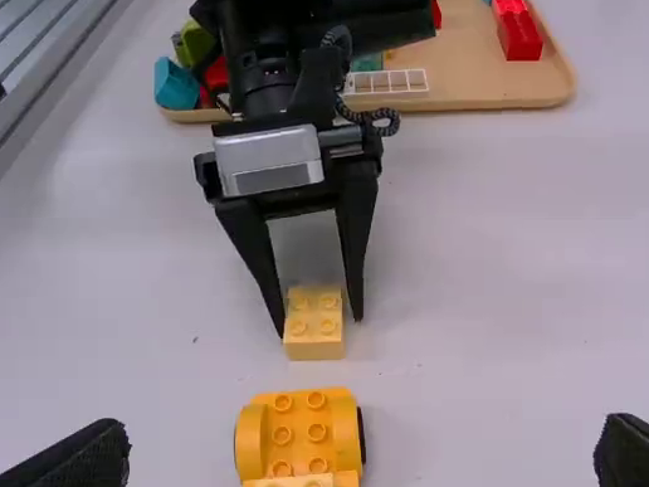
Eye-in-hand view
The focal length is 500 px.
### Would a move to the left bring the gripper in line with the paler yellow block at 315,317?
yes

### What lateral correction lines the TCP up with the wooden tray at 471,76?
100 millimetres to the right

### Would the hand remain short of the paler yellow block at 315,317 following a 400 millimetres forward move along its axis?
no

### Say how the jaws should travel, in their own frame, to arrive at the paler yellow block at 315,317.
28 millimetres to the left, then 74 millimetres down, then 164 millimetres forward

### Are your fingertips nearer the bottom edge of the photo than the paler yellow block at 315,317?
yes

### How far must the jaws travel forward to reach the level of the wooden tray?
around 428 millimetres

